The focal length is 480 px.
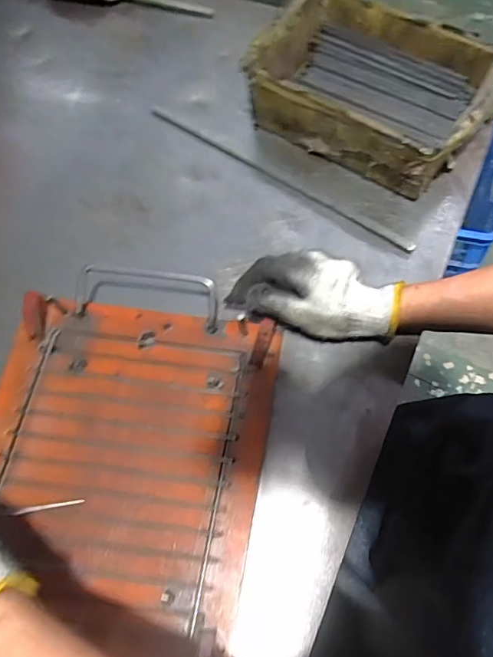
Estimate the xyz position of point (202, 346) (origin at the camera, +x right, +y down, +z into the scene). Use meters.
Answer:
(-0.040, 0.019, 0.465)

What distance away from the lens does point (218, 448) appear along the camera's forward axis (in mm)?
418

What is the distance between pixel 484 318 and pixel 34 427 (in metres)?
0.41

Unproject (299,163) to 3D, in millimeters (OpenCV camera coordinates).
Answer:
(65, -189, 572)

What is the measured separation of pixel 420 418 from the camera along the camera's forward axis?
534mm

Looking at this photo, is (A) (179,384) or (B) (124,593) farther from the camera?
(A) (179,384)

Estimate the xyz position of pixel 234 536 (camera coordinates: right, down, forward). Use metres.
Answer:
(-0.009, 0.171, 0.384)

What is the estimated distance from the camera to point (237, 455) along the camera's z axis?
1.363 ft

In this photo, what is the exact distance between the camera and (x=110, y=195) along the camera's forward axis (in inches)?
22.77

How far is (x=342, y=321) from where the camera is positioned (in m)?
0.42

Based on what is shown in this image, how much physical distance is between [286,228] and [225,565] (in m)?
0.34

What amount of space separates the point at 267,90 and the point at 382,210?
0.18 metres

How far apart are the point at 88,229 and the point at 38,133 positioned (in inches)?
7.03

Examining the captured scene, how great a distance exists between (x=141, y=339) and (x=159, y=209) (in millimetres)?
160

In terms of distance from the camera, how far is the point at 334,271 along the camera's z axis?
424 mm

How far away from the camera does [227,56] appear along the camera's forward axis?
670 mm

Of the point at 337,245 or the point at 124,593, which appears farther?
the point at 337,245

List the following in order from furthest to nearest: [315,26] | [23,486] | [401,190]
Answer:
[315,26] → [401,190] → [23,486]

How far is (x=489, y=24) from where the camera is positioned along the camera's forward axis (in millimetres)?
1667

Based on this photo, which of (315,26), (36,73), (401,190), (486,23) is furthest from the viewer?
(486,23)

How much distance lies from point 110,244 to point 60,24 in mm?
400

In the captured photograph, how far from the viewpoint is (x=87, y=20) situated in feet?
2.40

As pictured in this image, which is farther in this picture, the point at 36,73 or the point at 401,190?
the point at 36,73
